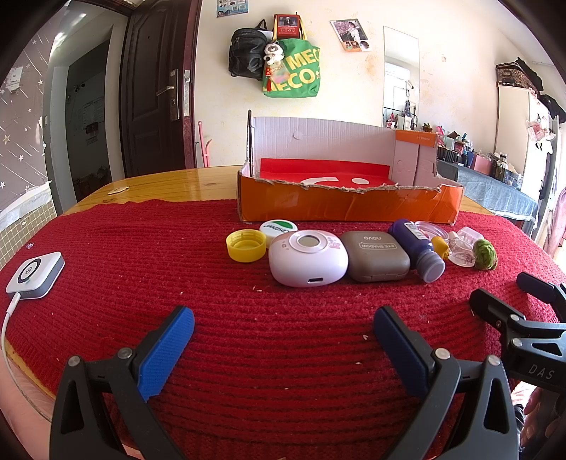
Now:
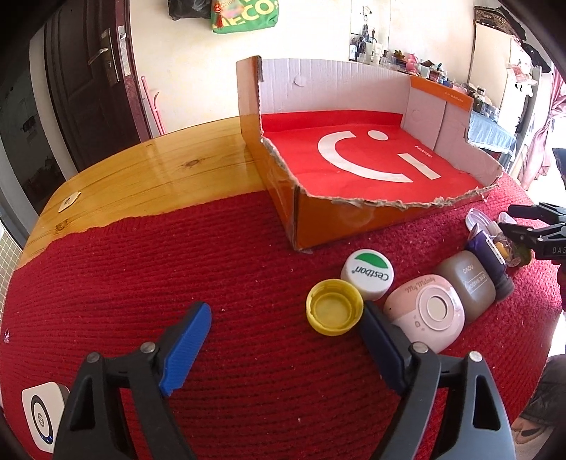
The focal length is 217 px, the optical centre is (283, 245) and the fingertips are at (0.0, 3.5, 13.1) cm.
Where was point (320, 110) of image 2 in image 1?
[313, 159]
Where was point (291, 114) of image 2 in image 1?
[288, 160]
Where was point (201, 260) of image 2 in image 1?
[186, 219]
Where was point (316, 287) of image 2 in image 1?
[237, 232]
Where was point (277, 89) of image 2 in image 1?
[280, 140]
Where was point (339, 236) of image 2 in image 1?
[272, 213]
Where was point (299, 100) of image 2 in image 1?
[296, 150]
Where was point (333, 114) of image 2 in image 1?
[324, 163]
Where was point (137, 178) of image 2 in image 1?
[171, 186]
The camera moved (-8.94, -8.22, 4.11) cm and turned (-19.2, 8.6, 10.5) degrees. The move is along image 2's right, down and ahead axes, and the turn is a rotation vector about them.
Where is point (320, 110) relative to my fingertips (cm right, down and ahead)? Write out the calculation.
Same point in image 1: (313, 159)
Lens distortion: too large to triangulate
Estimated depth ≈ 25.9 cm
Right of the camera ≈ 5.2 cm
Down from the camera ≈ -18.9 cm
Offset = (right, down, depth) - fingertips = (5.2, -18.9, 25.9) - (0.0, 3.5, 13.1) = (5.2, -22.4, 12.8) cm
Would the fingertips close on that exact spot? no
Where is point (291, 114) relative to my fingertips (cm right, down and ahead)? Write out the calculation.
Same point in image 1: (288, 160)
Lens distortion: significant, but it mostly cancels in the depth
With the camera's turn undone = (288, 160) rotated by (19.2, -8.6, -10.5) degrees = (225, 61)
Parallax in x = 225 - 291 = -66 px
Pixels from centre = 225 - 283 = -58 px
Depth = (focal length * move right - pixels from centre * move ahead) / parallax = (217 * (-8.94) - (-58) * 4.11) / (-66) = (-1939.98 - (-238.38)) / (-66) = -1701.6 / (-66) = 25.8 cm
Right of the camera ≈ 1.1 cm
Down from the camera ≈ -17.9 cm
Offset = (right, down, depth) - fingertips = (1.1, -17.9, 25.8) - (0.0, 3.5, 13.1) = (1.1, -21.4, 12.7) cm
Would the fingertips close on that exact spot? no
